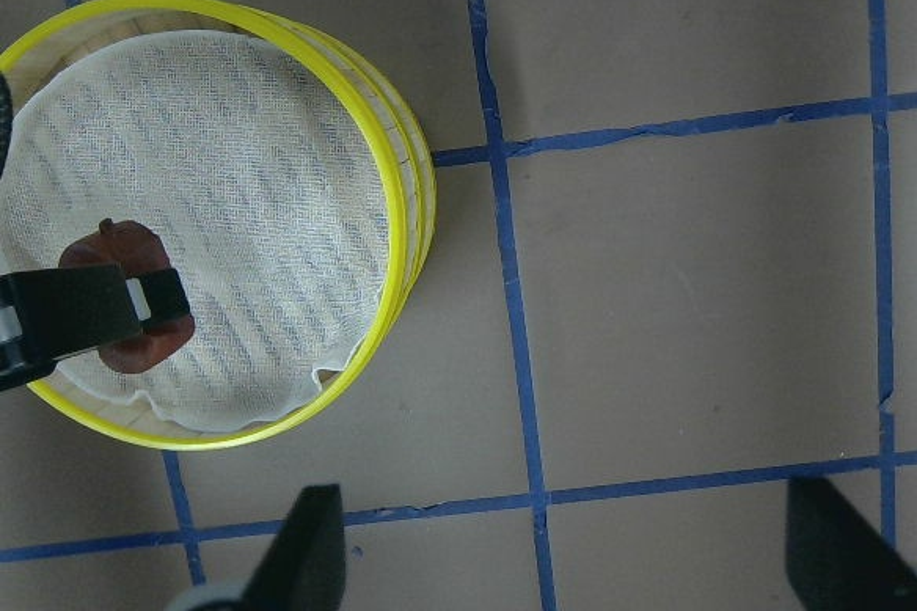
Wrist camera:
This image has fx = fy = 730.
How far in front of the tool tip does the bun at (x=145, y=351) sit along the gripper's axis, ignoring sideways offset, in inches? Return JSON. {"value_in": 5.2}
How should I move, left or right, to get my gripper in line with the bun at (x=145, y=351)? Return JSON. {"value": "left"}
